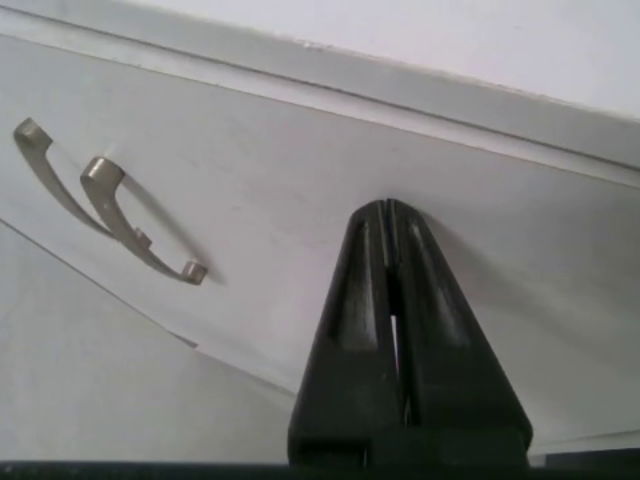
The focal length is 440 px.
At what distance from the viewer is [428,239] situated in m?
0.114

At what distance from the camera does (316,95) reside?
113 mm

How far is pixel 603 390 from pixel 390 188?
5.56 inches

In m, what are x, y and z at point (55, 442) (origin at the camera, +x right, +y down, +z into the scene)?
(-0.550, 0.422, 0.958)

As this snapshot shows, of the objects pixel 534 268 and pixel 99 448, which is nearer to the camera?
pixel 534 268

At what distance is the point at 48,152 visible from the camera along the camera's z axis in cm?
21.0

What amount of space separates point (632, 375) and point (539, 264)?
76mm

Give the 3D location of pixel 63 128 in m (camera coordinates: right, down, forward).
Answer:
(-0.102, -0.044, 0.182)

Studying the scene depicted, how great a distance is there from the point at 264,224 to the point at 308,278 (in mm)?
45

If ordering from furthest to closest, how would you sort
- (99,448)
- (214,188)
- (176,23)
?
(99,448) > (214,188) > (176,23)

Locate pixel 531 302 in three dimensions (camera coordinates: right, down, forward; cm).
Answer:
(7.4, 2.2, 14.7)

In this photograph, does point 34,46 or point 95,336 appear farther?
point 95,336

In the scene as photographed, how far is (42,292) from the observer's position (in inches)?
43.27

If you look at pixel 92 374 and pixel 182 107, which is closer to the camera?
pixel 182 107

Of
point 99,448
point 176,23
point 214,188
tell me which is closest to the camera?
point 176,23

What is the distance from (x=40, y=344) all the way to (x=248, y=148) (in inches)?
44.27

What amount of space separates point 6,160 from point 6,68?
118 millimetres

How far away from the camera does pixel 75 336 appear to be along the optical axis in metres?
1.040

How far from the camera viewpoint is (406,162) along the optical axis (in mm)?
115

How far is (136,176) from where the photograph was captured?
7.53 inches

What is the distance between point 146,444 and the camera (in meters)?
0.927

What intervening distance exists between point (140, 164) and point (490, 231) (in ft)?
0.446

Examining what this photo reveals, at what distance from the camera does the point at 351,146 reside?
0.390 ft
